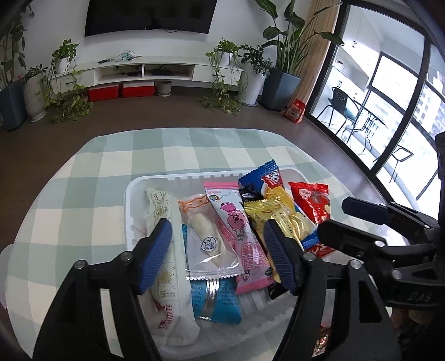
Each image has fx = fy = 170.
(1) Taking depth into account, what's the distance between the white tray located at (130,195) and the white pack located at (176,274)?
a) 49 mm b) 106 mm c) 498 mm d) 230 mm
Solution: b
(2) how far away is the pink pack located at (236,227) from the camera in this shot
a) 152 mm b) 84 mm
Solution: a
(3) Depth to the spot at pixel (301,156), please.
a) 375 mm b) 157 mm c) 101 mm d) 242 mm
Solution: a
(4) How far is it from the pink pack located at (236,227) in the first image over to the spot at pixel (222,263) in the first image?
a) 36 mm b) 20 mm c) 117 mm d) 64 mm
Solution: a
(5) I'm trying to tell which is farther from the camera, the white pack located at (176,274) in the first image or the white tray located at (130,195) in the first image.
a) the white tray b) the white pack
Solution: a
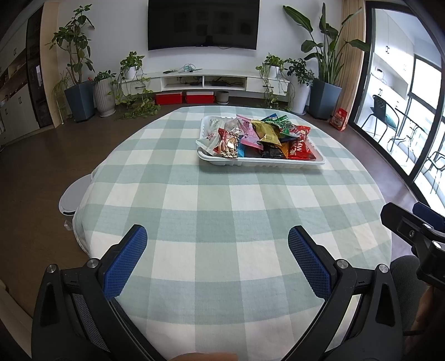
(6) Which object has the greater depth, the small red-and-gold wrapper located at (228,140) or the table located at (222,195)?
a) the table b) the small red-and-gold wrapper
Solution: b
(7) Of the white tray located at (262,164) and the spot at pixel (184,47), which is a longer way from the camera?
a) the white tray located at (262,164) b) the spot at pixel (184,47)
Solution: b
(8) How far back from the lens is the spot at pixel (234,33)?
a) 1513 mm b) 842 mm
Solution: a
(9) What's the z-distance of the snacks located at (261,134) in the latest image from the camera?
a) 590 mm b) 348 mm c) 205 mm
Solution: b
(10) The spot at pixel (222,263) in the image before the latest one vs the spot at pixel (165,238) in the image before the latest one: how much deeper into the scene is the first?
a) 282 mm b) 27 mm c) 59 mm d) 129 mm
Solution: b
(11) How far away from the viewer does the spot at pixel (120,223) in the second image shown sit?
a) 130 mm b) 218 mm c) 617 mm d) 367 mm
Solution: b
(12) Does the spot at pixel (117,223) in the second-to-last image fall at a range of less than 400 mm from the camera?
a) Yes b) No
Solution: a
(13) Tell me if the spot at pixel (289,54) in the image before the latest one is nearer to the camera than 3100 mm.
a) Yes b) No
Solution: a
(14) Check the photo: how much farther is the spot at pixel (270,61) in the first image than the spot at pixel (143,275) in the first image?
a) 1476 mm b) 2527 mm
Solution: a
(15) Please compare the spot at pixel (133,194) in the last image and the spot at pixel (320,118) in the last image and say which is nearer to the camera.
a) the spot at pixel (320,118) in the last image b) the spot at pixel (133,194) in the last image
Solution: b
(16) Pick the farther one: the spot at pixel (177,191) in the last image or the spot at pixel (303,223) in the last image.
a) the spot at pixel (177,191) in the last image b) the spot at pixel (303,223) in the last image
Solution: a
